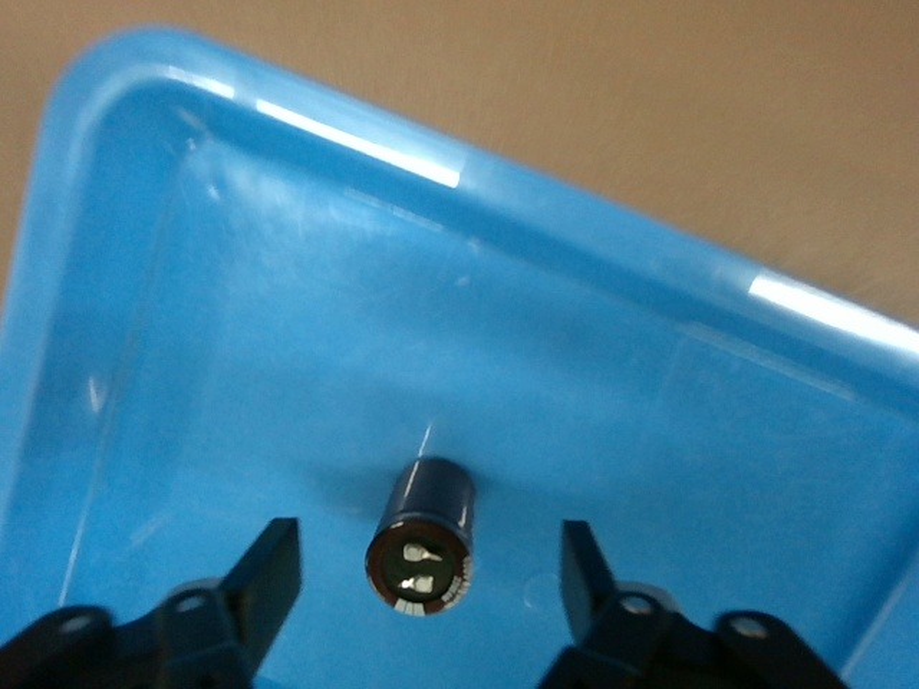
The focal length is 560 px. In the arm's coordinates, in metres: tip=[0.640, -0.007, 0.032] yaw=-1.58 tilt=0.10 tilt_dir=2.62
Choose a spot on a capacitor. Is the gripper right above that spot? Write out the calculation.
Capacitor: at (420, 553)
Going straight down, the gripper lands at: (429, 561)
Error right in the image ≈ -0.001 m
Error up in the image ≈ 0.008 m
Image right, in the arm's axes = (cos(yaw), sin(yaw)) = (cos(-1.58), sin(-1.58)) = (-0.009, -1.000)
Image up, in the arm's axes = (-sin(yaw), cos(yaw)) = (1.000, -0.009)
Move = error right * image right + error up * image up = -0.001 * (-0.009, -1.000) + 0.008 * (1.000, -0.009) = (0.008, 0.001) m
Target = tip + move = (0.640, -0.007) + (0.008, 0.001) = (0.648, -0.006) m
Length of the move = sqrt(0.008^2 + 0.001^2) = 0.008 m
Lined up (within 0.02 m)? 0.008 < 0.02, so yes
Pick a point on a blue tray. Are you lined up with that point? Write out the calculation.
Blue tray: at (276, 286)
Going straight down, the gripper lands at: (429, 561)
Error right in the image ≈ -0.054 m
Error up in the image ≈ 0.080 m
Image right, in the arm's axes = (cos(yaw), sin(yaw)) = (cos(-1.58), sin(-1.58)) = (-0.009, -1.000)
Image up, in the arm's axes = (-sin(yaw), cos(yaw)) = (1.000, -0.009)
Move = error right * image right + error up * image up = -0.054 * (-0.009, -1.000) + 0.080 * (1.000, -0.009) = (0.080, 0.053) m
Target = tip + move = (0.640, -0.007) + (0.080, 0.053) = (0.720, 0.046) m
Length of the move = sqrt(0.080^2 + 0.053^2) = 0.096 m
Lined up (within 0.02 m)? 0.096 >= 0.02, so no
